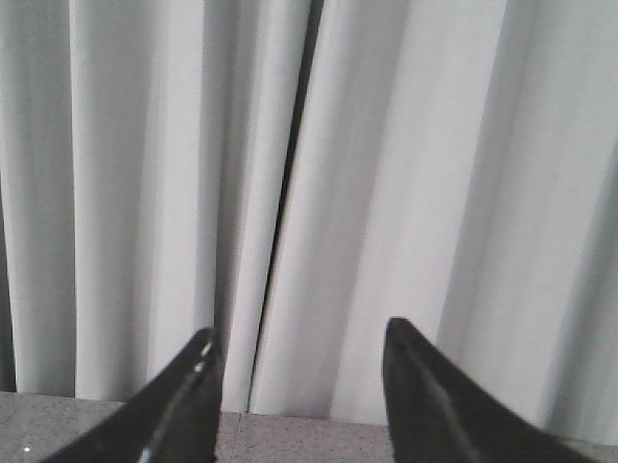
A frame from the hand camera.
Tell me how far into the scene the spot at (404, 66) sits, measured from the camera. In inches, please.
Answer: 23.5 inches.
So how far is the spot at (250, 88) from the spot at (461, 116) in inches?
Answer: 9.7 inches.
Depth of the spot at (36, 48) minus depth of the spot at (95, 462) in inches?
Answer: 20.3 inches.
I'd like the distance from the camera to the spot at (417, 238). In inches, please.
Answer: 25.7 inches.
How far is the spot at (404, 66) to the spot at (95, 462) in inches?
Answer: 23.3 inches.
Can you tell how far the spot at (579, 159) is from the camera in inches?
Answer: 24.3 inches.
